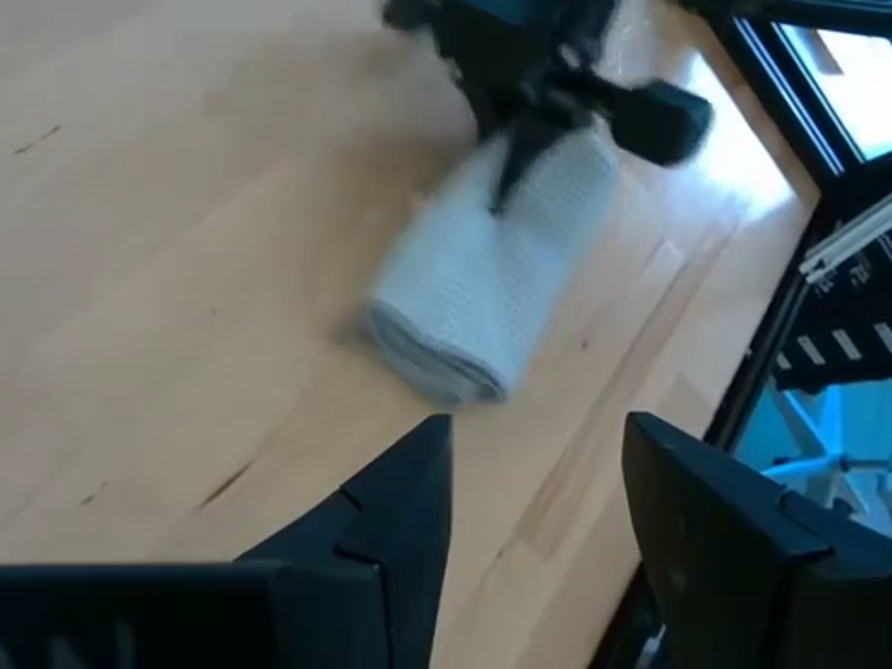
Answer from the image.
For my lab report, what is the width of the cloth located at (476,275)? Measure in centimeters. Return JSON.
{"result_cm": 10.1}
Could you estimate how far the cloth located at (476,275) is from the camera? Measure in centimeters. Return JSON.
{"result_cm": 33.6}
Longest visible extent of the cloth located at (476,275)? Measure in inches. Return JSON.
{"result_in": 5.9}
